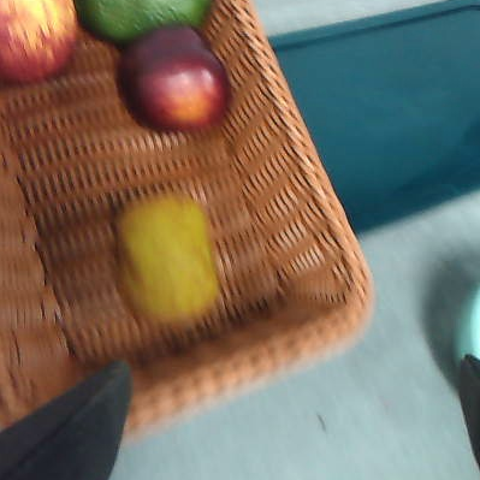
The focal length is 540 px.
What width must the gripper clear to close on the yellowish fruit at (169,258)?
5.0 cm
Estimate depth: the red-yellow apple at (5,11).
28.5 cm
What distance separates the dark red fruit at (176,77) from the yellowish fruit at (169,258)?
10.5 cm
